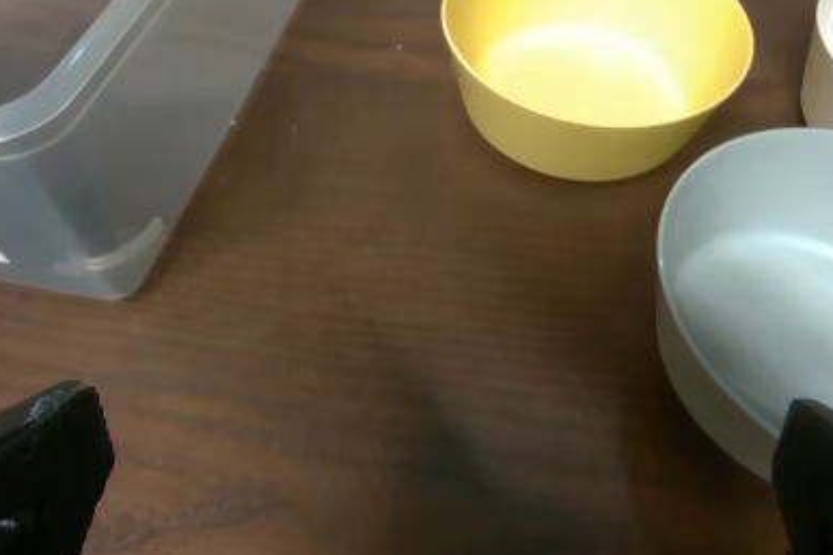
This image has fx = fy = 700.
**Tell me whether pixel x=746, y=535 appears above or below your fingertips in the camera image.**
below

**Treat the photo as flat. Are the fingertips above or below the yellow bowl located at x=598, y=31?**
below

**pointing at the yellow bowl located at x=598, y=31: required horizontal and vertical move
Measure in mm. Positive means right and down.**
76, -5

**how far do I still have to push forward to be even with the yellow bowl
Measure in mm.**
256

